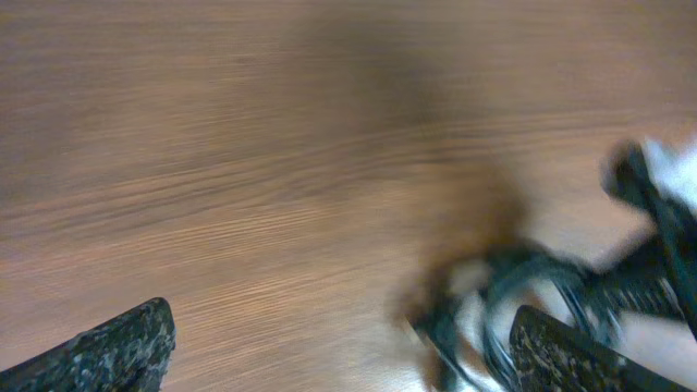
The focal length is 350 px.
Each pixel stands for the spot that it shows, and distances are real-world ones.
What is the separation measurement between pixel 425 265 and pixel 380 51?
0.187m

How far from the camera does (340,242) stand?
27.1cm

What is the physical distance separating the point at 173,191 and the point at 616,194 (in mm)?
287

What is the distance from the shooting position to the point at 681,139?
41.5 cm

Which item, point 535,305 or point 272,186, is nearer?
point 272,186

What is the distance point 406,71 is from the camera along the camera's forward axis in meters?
0.314

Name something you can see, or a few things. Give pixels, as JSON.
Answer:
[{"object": "blurred cables", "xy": [512, 294]}]

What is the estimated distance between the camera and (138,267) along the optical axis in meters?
0.228

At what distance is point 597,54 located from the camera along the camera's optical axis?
0.394 m

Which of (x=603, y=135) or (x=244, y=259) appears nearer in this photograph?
(x=244, y=259)

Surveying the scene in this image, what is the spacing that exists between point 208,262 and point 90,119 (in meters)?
0.123

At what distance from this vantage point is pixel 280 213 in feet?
0.856

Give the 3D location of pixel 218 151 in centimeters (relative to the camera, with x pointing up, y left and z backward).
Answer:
(3.2, 9.4, -25.5)

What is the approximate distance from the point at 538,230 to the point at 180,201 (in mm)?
308

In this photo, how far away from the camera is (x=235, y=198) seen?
25.3 centimetres

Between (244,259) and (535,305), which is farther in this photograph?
(535,305)

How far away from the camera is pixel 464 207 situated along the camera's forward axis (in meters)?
0.310

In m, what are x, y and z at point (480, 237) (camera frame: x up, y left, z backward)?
(-0.036, -0.116, -0.310)
